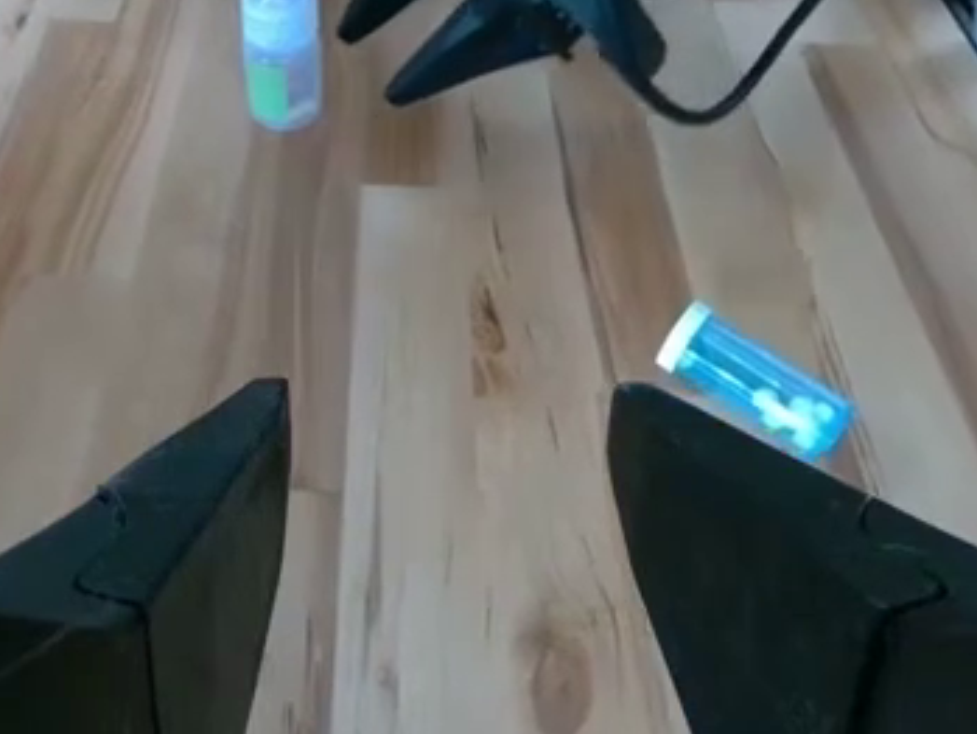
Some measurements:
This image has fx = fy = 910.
The approach depth from the fingertips to the bottle located at 281,40 is about 28.6 centimeters.
To center the bottle located at 281,40 on the tool axis, the gripper moves 5.3 centimeters to the left and 1.6 centimeters up.
